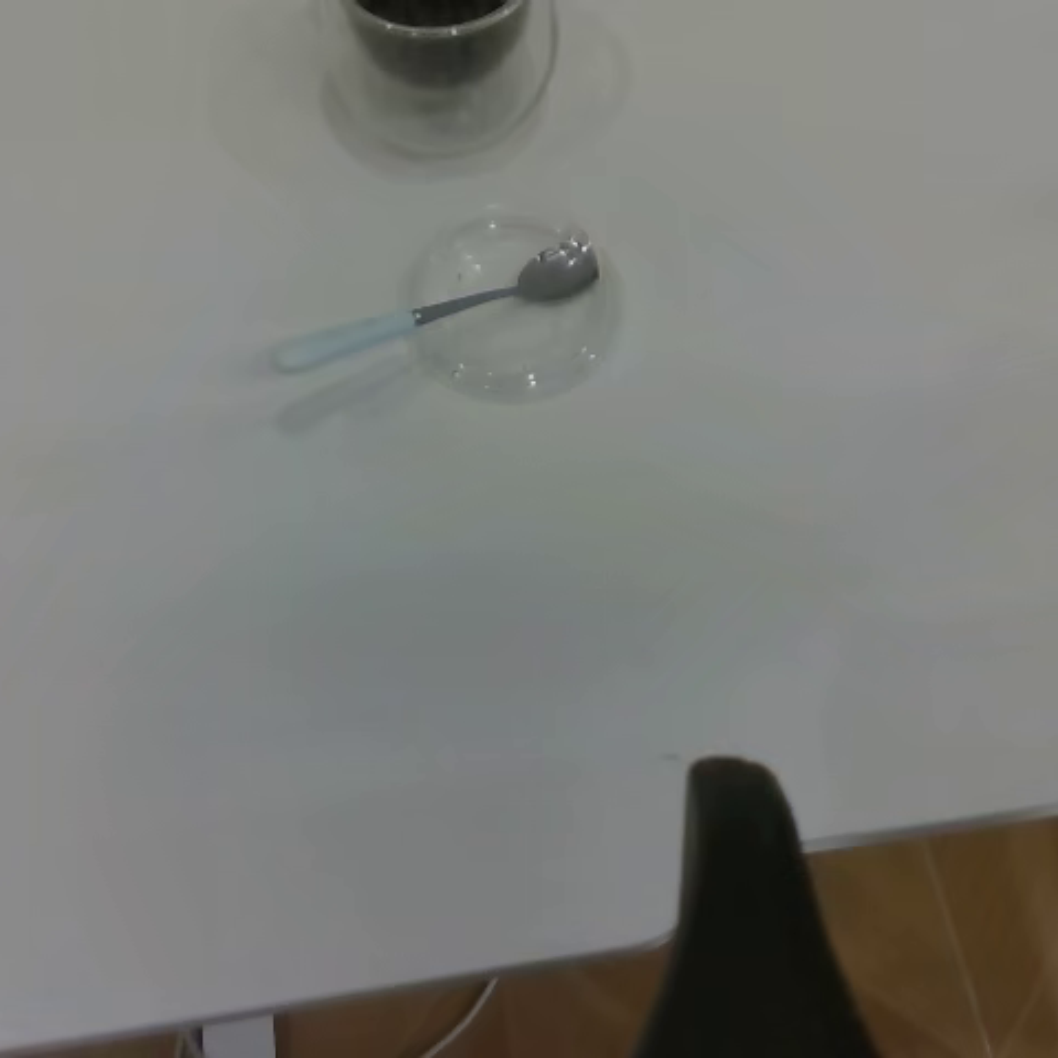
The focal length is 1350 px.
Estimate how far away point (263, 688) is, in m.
0.492
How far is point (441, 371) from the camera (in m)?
0.549
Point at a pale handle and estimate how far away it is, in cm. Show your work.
Position in the image: (336, 342)
Opposite edges: (272, 362), (416, 322)
Apparent size = sqrt((416 - 272)**2 + (362 - 322)**2) = 149 px
Real size ~ 6.1 cm
Distance = focal length * real size / apparent size = 1350 * 6.1 / 149 = 55.3 cm
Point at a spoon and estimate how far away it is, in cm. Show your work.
Position in the image: (556, 274)
Opposite edges: (293, 372), (595, 254)
Apparent size = sqrt((595 - 293)**2 + (372 - 254)**2) = 324 px
Real size ~ 13.6 cm
Distance = focal length * real size / apparent size = 1350 * 13.6 / 324 = 56.7 cm
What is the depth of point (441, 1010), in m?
1.240
